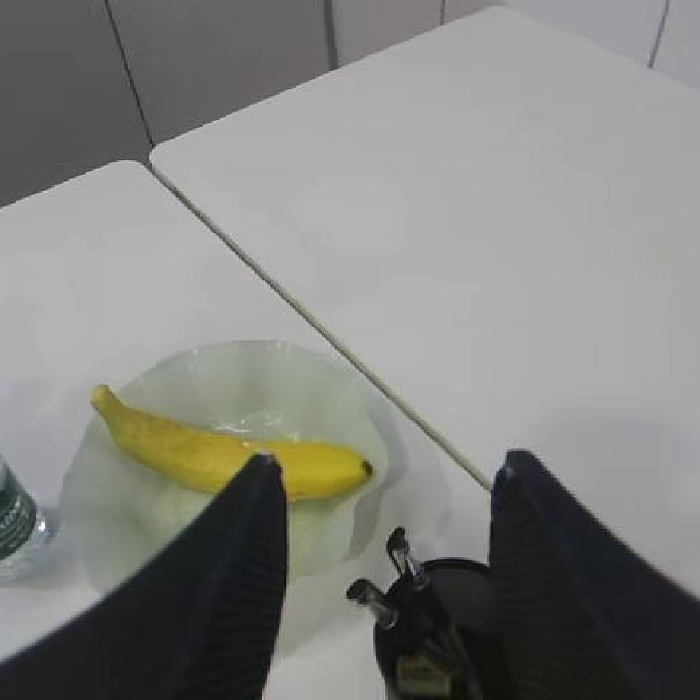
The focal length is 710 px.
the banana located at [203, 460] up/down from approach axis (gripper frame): down: 9 in
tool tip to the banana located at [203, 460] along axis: 13 in
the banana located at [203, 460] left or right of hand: left
